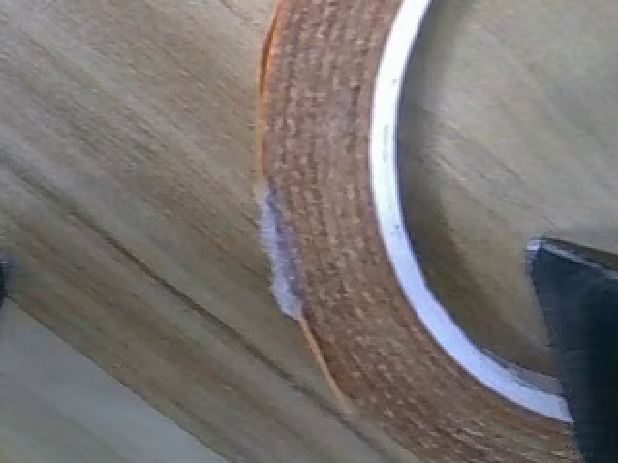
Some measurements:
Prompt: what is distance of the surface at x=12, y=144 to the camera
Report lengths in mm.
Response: It's roughly 95 millimetres from the lens.

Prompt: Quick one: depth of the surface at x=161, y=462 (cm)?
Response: Somewhere near 11.1 centimetres.

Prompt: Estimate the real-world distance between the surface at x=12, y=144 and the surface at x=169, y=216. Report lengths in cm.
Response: Around 2.3 centimetres, point to point.

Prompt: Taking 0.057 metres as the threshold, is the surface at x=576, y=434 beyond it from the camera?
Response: yep

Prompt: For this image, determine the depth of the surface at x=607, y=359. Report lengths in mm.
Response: Maybe 88 millimetres.

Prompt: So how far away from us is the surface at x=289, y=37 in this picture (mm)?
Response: I'd estimate 93 millimetres.

